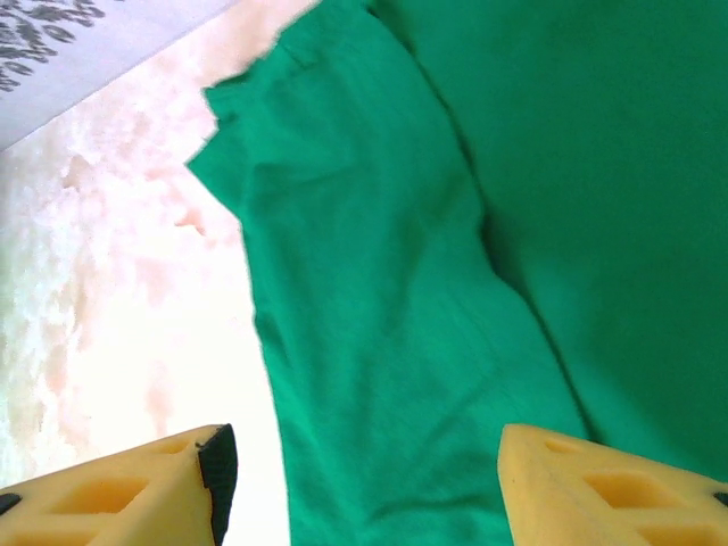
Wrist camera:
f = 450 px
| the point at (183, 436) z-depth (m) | 0.08 |
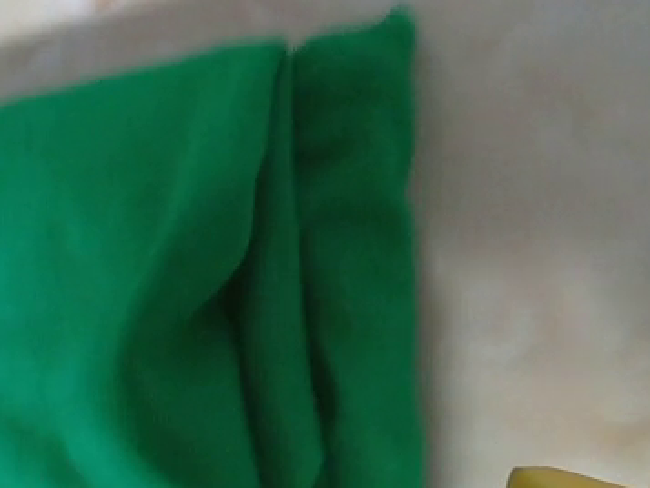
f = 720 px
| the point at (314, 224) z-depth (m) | 0.13 |
